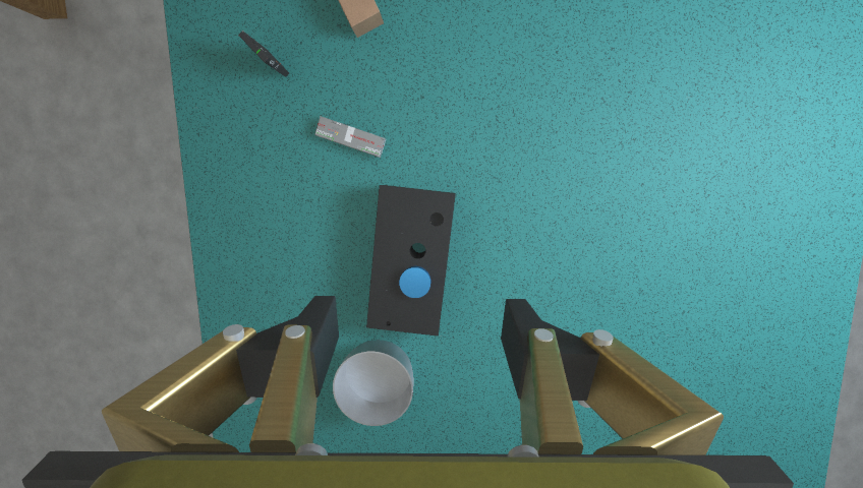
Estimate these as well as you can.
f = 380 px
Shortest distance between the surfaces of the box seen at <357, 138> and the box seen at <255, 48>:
6.1 cm
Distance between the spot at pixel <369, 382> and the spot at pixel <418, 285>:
16.6 cm
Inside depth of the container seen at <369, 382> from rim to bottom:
4.1 cm
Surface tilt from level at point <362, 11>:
0°
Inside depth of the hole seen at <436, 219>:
0.8 cm
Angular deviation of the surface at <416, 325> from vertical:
90°
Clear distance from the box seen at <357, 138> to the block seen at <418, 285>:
3.2 cm
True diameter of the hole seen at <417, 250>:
1.8 cm
